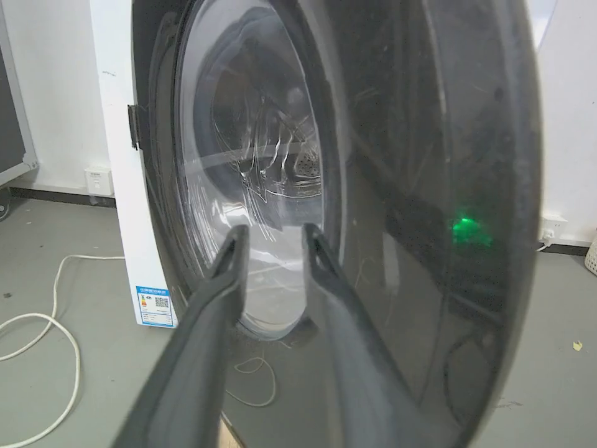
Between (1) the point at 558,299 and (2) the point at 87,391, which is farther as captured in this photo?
(1) the point at 558,299

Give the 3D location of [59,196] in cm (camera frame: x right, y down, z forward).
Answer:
(-92.5, -10.6, 110.5)

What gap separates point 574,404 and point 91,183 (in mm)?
1520

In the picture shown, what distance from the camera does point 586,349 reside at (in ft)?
2.616

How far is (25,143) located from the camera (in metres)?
0.971

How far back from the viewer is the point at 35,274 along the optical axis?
0.780m

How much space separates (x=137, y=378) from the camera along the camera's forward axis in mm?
577

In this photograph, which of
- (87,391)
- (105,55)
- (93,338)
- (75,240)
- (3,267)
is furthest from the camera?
(75,240)

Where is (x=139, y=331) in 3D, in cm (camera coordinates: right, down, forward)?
(-36.0, 24.4, 66.9)

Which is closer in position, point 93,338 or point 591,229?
point 93,338

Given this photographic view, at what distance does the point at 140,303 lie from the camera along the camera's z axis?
24.23 inches

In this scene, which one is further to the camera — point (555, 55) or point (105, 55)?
point (555, 55)

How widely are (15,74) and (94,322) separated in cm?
85.6

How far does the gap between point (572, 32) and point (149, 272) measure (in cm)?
127.1

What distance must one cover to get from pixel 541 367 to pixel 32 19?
168.0 centimetres

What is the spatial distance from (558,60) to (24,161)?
174.7 cm

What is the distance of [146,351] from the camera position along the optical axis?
62.9cm

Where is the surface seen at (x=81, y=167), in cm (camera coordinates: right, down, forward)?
(-79.7, -20.8, 105.3)

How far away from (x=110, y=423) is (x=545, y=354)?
98.4 centimetres

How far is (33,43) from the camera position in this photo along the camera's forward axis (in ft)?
2.757

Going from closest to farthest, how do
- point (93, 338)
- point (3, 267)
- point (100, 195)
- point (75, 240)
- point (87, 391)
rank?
point (87, 391)
point (93, 338)
point (3, 267)
point (75, 240)
point (100, 195)

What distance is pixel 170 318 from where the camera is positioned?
2.082 ft

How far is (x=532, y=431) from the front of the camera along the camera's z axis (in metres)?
0.599
